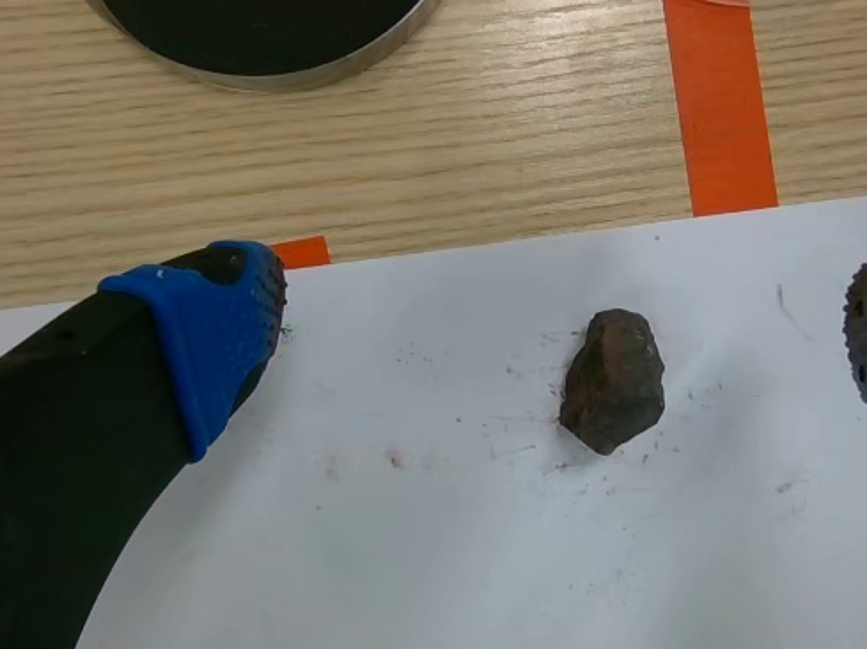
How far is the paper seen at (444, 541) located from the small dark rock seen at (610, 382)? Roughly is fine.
2 inches.
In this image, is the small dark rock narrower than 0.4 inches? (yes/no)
No.
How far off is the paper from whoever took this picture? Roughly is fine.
6 inches.
